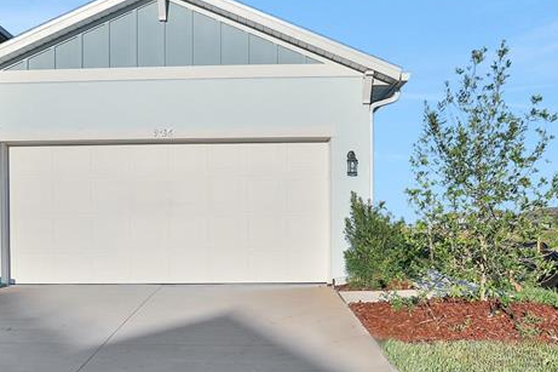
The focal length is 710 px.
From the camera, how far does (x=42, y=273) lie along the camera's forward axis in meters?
11.0

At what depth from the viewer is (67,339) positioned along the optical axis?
6.91 m

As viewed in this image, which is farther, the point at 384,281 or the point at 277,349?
the point at 384,281

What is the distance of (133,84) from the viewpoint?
10893mm

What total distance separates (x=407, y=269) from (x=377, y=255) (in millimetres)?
501

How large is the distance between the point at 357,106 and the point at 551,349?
529 cm

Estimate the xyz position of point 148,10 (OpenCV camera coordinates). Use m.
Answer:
(-2.04, -2.72, 10.93)

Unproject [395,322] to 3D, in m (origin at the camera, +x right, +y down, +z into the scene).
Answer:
(1.24, 1.48, 7.77)

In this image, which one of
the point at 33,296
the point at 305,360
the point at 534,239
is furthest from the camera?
the point at 33,296

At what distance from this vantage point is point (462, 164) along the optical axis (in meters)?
8.25

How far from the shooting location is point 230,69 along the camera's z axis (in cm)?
1093

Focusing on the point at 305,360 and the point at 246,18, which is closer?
the point at 305,360

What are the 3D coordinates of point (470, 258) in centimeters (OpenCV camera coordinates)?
(214, 83, 825)

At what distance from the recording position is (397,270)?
34.0 feet

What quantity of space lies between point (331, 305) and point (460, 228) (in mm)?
1880

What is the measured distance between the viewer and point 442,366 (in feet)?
19.7

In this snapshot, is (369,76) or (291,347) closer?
(291,347)

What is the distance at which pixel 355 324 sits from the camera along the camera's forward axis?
7836 millimetres

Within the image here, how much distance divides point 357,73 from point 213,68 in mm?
2203

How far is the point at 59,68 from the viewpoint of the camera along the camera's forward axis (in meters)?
10.9

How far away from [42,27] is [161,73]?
1.91m

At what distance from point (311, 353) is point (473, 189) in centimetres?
293

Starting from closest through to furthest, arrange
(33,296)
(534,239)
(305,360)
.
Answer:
(305,360) < (534,239) < (33,296)
